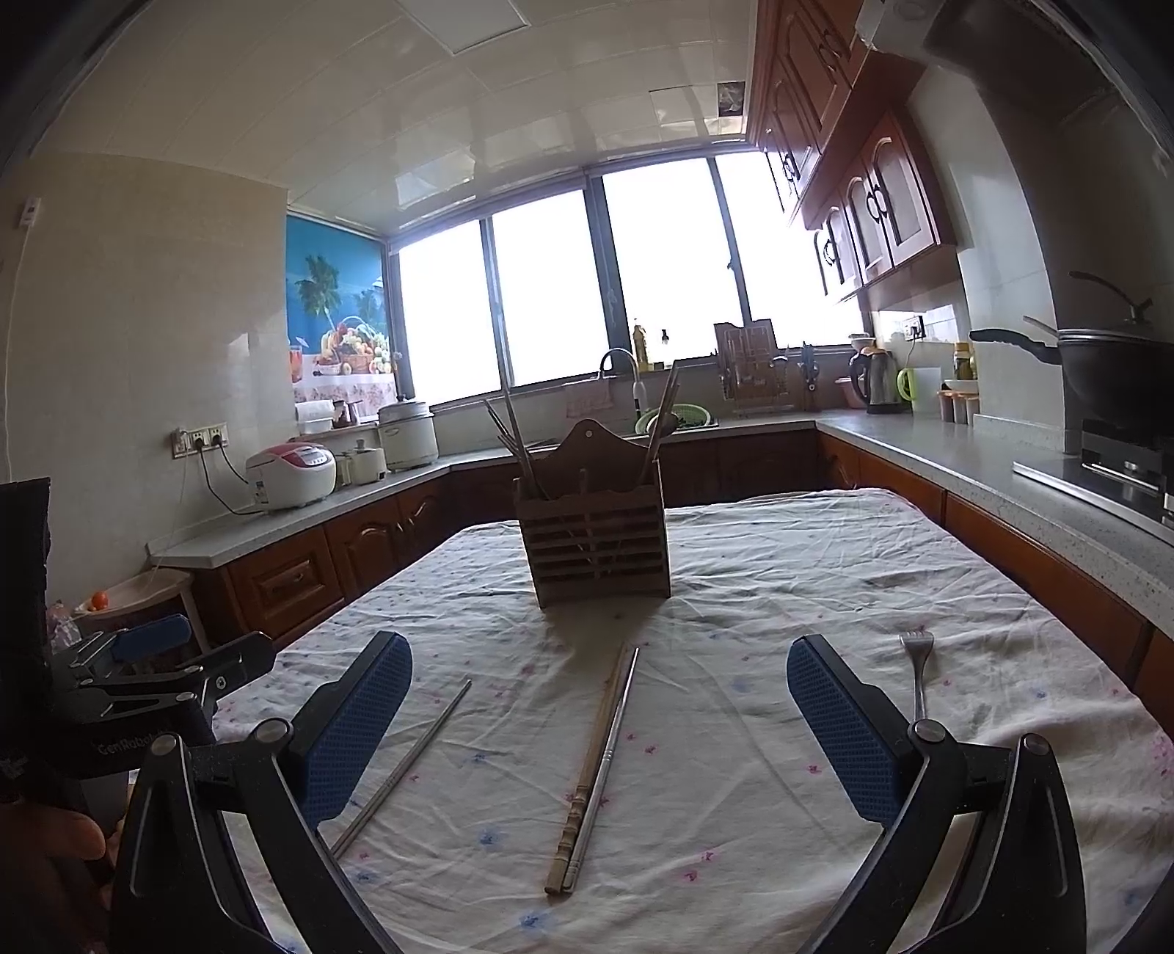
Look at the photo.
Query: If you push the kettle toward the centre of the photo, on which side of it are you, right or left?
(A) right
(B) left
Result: A
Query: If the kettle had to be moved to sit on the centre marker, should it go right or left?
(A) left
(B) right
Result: A
